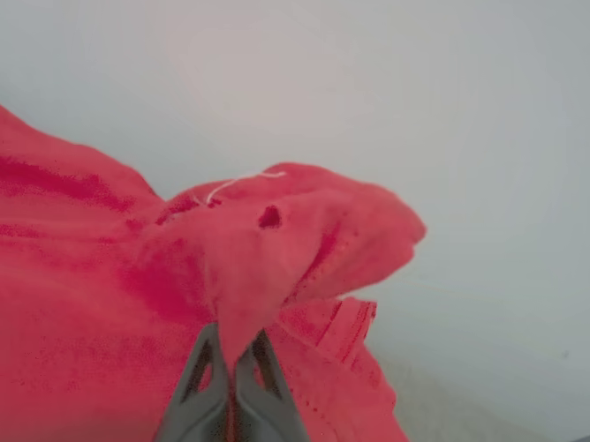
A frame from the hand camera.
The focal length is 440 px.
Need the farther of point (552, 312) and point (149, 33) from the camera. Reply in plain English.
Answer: Looking at point (552, 312) and point (149, 33), the one further back is point (552, 312).
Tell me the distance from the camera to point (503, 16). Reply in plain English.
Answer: The distance between the lens and point (503, 16) is 26.9 cm.
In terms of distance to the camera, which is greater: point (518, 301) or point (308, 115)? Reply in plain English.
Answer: Between point (518, 301) and point (308, 115), the greater distance from the camera belongs to point (518, 301).
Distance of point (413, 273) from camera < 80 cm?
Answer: yes
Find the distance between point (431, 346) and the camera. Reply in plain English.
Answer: The camera's distance to point (431, 346) comes out to 45.3 cm.
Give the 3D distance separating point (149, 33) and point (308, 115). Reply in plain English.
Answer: A straight line from point (149, 33) to point (308, 115) would be 12.6 cm long.
